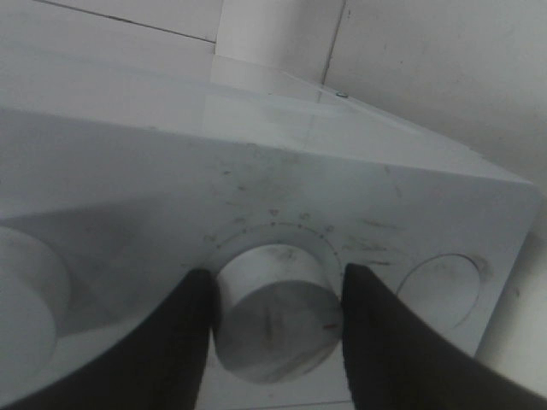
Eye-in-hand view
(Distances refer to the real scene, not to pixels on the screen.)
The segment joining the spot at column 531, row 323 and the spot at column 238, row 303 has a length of 13.4 centimetres.
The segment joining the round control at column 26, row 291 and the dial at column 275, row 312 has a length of 5.8 centimetres.
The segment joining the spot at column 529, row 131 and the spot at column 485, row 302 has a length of 7.9 centimetres.
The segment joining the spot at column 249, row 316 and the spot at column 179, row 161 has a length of 4.3 centimetres.
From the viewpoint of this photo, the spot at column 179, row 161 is 10.7 centimetres away.
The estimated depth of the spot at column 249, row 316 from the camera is 10.7 centimetres.
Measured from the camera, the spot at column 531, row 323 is 17.3 centimetres away.
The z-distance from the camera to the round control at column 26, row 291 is 9.7 centimetres.
